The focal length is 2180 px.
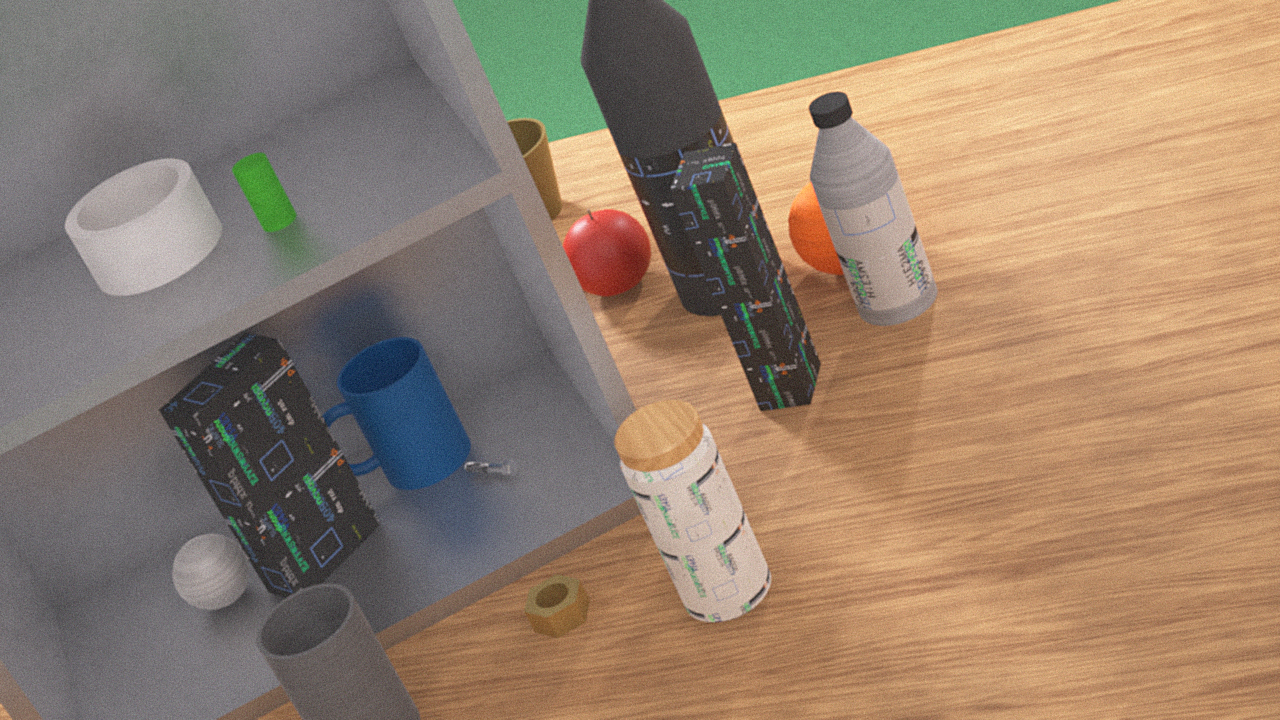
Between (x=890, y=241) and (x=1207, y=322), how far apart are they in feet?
0.785

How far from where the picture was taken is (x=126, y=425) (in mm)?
1678

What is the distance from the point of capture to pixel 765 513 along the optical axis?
153.4 cm

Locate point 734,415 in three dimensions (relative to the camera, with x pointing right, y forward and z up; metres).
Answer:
(0.071, 1.641, -0.042)

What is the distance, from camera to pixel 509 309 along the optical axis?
174.6cm

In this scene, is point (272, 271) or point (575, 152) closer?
point (272, 271)

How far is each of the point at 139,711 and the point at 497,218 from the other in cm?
44.5

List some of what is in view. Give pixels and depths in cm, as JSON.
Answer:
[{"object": "box", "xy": [746, 276], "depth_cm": 155.7}, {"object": "mug", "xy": [401, 414], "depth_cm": 164.3}]

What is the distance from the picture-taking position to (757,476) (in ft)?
5.155

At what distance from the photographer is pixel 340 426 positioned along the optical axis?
1741 millimetres

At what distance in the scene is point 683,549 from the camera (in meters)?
1.415

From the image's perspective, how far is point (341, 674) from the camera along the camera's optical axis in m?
1.419

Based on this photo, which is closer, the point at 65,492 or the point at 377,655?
the point at 377,655

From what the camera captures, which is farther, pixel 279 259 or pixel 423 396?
pixel 423 396

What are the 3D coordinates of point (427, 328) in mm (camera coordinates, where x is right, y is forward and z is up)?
(-169, 1729, 25)

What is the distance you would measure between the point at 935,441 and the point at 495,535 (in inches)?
12.92

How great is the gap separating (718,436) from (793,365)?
3.19 inches

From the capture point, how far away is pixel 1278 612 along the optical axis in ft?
4.226
